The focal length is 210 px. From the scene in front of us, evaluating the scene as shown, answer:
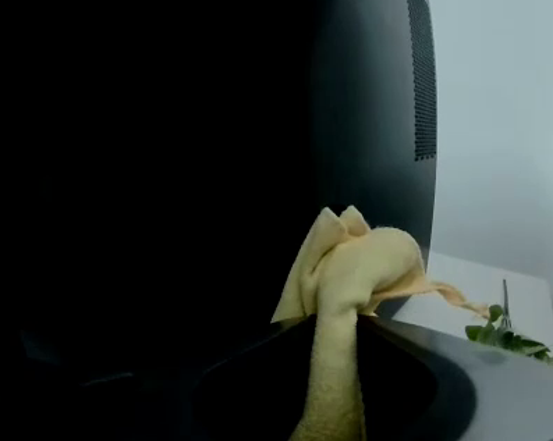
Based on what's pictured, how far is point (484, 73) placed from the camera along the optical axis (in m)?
0.230

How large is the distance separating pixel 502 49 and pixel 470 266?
469mm

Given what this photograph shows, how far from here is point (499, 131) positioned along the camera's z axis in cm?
24.3

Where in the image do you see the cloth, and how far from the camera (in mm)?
(343, 278), 96 mm

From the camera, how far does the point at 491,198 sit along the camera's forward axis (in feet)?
0.950

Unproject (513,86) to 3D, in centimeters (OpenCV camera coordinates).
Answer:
(42.3, -26.6, 19.0)

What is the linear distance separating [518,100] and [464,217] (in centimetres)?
28.1

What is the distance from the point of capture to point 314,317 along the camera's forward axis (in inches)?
3.83

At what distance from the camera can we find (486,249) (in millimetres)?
310

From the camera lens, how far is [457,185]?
349mm

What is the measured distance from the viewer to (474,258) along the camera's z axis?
1.107 feet

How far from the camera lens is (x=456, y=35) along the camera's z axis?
0.244 metres

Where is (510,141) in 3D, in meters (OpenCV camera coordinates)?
(0.439, -0.162, 0.229)

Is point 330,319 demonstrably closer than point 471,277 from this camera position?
Yes

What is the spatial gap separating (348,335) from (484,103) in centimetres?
50.1

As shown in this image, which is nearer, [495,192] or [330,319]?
[330,319]

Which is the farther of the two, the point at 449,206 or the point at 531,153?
the point at 449,206

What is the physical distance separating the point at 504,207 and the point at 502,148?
0.422 feet
